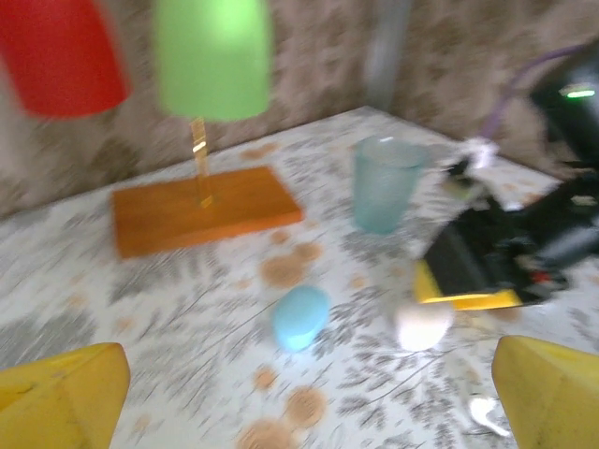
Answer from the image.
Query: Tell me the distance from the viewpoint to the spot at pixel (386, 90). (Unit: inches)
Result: 31.7 in
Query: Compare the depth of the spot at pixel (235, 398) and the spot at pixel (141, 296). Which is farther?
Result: the spot at pixel (141, 296)
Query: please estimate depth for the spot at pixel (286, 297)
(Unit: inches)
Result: 12.6 in
